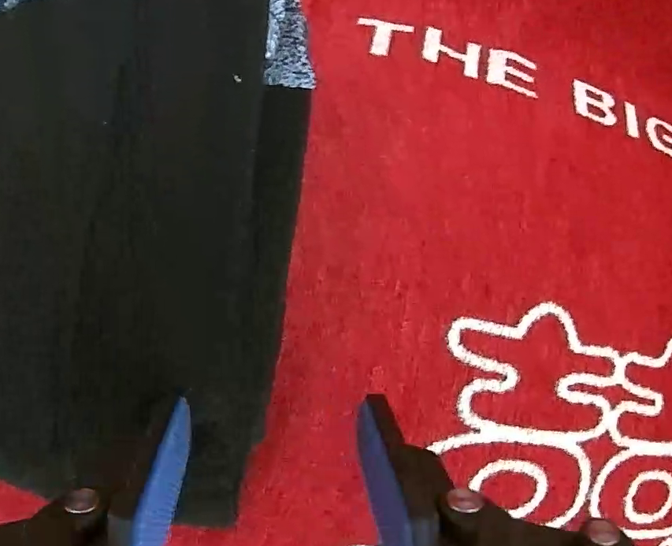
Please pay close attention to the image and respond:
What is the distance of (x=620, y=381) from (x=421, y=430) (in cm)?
9.3

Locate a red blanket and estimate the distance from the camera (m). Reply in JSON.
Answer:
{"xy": [440, 222], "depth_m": 0.189}

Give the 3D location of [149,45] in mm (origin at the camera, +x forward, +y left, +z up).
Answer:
(125, 53, 68)

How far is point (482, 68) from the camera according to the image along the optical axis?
0.705ft

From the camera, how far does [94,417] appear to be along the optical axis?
10.7cm

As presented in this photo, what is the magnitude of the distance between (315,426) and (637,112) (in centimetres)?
23.6

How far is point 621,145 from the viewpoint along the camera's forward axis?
21.4 cm

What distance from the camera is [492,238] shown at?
7.46 inches

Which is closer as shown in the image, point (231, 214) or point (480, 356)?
point (231, 214)

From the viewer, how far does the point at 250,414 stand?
12.5cm

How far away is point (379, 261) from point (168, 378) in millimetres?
94

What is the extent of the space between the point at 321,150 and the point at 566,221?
0.363ft

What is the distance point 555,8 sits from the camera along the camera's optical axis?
0.723 feet

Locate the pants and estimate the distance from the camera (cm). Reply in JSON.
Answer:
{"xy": [30, 239], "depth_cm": 11.3}

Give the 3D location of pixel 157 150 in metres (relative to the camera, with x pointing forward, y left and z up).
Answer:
(0.122, 0.047, 0.033)

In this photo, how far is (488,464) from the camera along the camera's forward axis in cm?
16.4

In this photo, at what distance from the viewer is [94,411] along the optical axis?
0.352 ft

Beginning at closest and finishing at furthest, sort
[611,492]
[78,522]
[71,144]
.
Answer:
[78,522] → [71,144] → [611,492]

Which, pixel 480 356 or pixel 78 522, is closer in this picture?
pixel 78 522
